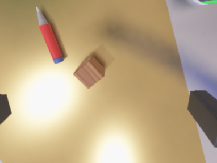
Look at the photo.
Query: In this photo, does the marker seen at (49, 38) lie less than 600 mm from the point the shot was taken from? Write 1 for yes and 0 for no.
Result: 1
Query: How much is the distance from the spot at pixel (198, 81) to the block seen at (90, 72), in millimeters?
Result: 217 mm.
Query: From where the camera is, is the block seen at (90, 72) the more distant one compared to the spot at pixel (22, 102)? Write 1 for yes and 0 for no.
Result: 0
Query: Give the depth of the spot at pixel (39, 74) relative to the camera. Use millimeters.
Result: 305 mm.
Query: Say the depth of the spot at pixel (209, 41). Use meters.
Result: 0.267 m.
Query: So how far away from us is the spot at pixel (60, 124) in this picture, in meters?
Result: 0.348 m.
